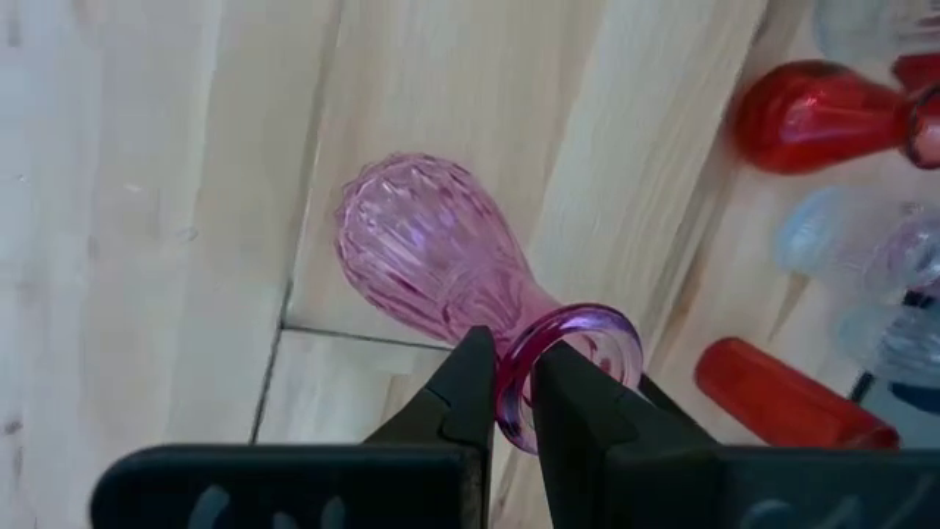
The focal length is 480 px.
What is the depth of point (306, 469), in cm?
3.4
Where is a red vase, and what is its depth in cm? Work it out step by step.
Pixel: (820, 118)
Edge pixels: (836, 63), (836, 163)
Size in the image = 163 - 63 = 100 px
Physical size: about 5.8 cm
Distance from the camera = focal length * physical size / size in the image = 480 * 5.8 / 100 = 27.8 cm
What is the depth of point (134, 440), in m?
0.271
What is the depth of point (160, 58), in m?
0.215
